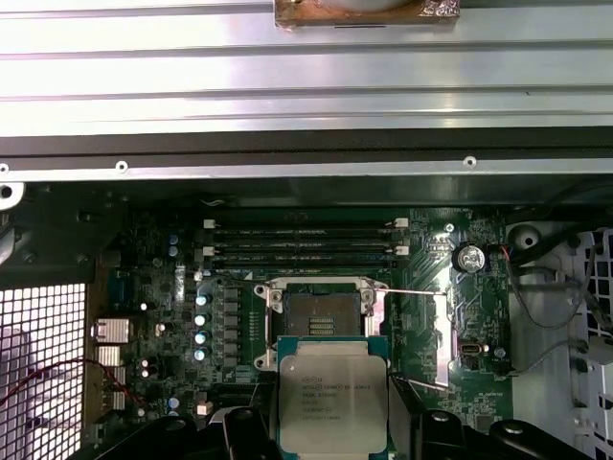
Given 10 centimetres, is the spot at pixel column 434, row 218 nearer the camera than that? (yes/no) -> no
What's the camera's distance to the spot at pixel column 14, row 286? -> 20.0 centimetres
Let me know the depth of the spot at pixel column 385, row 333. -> 28.8 centimetres
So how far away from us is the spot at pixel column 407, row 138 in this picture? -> 14.7 centimetres
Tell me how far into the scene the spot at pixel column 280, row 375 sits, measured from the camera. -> 15.2 centimetres
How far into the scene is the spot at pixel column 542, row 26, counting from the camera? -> 31.9 centimetres
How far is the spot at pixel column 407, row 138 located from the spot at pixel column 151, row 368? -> 25.0 centimetres
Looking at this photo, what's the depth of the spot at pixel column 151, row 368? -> 28.5 centimetres
